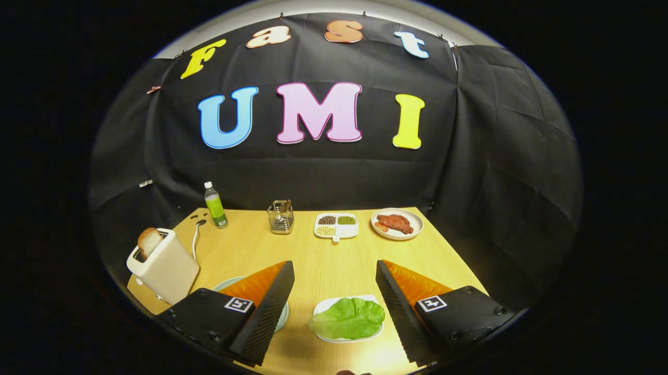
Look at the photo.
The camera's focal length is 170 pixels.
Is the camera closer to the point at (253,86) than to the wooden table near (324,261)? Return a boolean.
False
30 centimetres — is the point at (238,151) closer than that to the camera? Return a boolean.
False
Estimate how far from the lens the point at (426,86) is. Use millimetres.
613 millimetres
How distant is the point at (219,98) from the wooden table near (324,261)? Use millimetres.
913 millimetres
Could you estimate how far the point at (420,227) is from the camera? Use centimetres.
56.8 centimetres
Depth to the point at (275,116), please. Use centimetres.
62.5 centimetres
